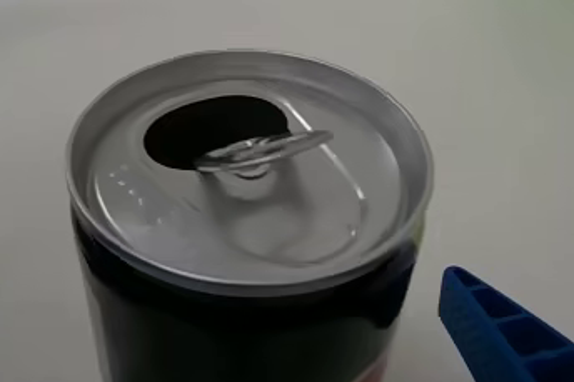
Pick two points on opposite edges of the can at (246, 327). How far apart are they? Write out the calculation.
Real size ≈ 4.5 cm
Endpoints: (89, 292), (386, 359)
Apparent size = √((386 − 89)² + (359 − 292)²) = 304 px
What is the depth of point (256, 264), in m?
0.078
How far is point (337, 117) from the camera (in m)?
0.101
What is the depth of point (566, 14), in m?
0.343
